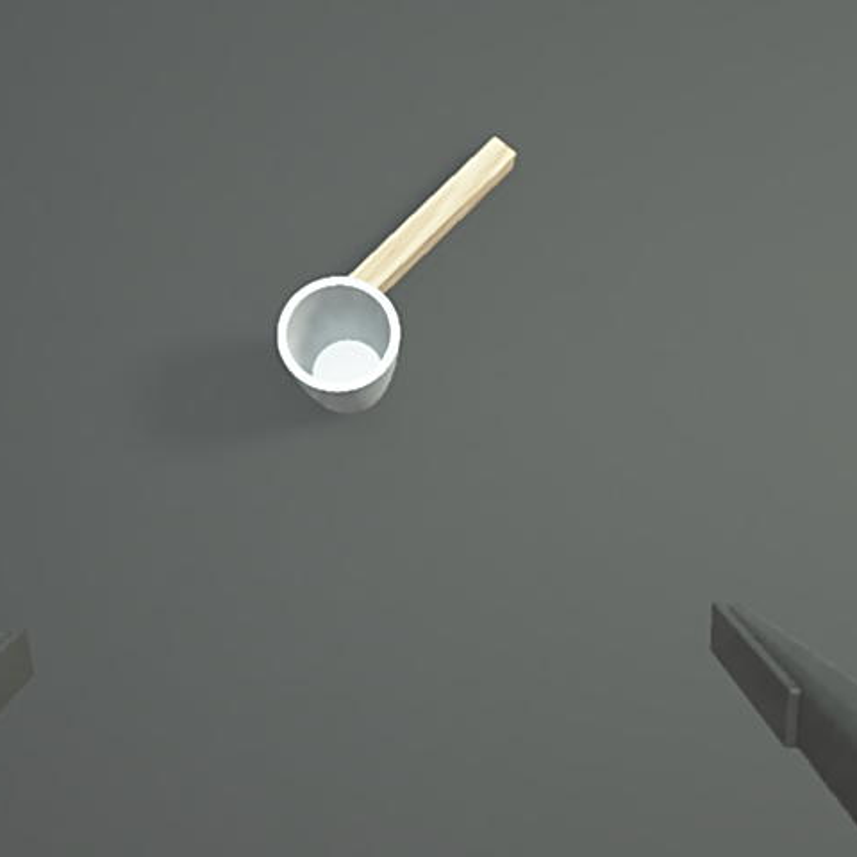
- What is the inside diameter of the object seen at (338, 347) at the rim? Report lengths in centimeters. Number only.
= 4.6
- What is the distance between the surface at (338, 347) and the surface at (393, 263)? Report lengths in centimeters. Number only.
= 5.1
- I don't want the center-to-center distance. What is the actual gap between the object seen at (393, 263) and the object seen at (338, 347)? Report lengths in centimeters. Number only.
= 1.1
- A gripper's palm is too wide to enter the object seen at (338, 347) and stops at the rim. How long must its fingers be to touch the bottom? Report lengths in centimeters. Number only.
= 5.5
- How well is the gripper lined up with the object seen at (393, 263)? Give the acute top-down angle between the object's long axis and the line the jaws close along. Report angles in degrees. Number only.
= 45
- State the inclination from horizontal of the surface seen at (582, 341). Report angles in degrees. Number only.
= 0
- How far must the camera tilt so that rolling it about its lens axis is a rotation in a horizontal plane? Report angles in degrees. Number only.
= 14
